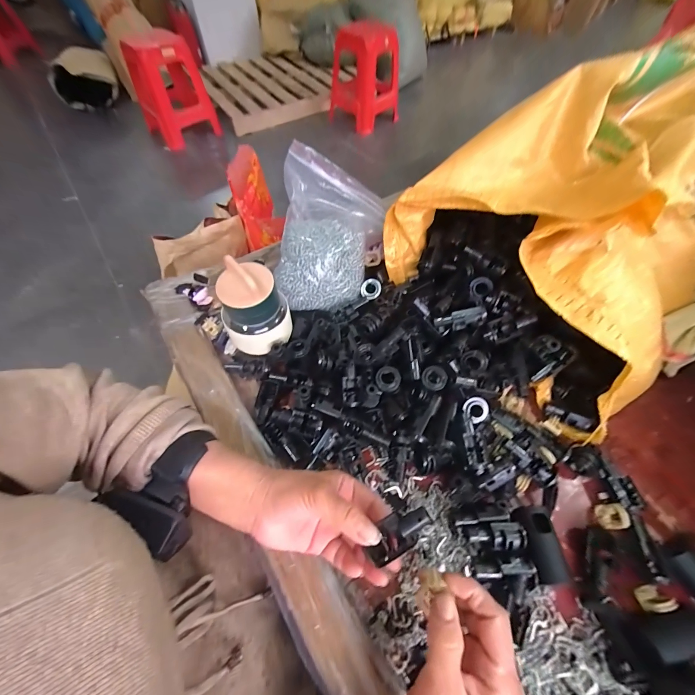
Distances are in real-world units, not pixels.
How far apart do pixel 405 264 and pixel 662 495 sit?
38.7cm

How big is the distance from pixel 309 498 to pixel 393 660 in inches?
6.43

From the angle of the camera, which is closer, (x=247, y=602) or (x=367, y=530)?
(x=367, y=530)

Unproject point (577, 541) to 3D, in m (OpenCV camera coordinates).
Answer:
(0.230, 0.194, 0.303)

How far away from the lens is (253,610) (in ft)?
0.869

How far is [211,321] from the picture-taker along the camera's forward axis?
398 mm

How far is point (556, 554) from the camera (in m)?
0.266

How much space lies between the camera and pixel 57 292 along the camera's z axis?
1394mm

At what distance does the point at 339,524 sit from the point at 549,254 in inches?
13.03

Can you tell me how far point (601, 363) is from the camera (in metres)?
0.336

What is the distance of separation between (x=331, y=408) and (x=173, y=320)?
0.805 feet

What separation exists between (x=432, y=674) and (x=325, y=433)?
191 millimetres

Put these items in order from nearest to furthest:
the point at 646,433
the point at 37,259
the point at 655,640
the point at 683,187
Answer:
the point at 655,640, the point at 683,187, the point at 646,433, the point at 37,259

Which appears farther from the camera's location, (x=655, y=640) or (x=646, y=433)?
(x=646, y=433)

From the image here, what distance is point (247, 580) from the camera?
0.925 ft

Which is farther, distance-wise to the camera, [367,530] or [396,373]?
[396,373]

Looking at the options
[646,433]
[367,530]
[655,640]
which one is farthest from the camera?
[646,433]

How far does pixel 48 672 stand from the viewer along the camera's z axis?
13.7 centimetres

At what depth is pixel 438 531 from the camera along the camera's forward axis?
0.296 m

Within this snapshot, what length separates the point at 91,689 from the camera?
142mm

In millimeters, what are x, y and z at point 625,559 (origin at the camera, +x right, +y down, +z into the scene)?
(273, 208, 297)

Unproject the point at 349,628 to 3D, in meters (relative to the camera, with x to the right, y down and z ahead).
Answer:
(0.002, 0.235, 0.253)

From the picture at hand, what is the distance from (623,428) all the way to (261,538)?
0.420 meters
